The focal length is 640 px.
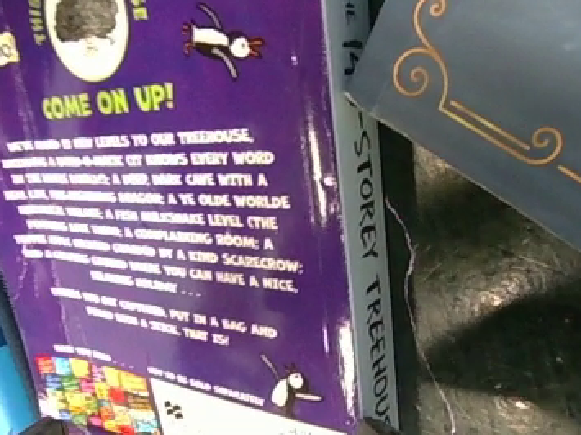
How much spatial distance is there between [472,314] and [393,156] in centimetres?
4.1

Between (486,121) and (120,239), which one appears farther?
(120,239)

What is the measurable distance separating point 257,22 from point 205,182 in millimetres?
39

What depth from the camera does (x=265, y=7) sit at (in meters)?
0.13

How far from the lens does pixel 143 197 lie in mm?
163

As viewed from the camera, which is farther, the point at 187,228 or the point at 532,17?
the point at 187,228

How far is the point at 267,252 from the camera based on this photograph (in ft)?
0.48

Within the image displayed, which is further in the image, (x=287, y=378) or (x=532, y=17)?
(x=287, y=378)

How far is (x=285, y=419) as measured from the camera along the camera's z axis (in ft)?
0.53

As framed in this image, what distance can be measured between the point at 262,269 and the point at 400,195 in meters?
0.04

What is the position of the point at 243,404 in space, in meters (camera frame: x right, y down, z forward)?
(-0.013, 0.050, 0.169)

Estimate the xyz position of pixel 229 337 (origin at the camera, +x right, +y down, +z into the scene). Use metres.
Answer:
(-0.016, 0.031, 0.163)

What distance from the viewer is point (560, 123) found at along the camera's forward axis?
11.0cm

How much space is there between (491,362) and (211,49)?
9.4 centimetres

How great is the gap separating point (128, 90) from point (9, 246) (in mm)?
83

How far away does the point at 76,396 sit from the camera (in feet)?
0.69

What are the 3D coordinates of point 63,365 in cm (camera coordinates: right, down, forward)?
(-7.8, 5.0, 20.9)

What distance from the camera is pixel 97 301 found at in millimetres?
187

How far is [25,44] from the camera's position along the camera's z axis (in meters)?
0.17

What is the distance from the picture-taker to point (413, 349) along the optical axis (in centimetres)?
16.3
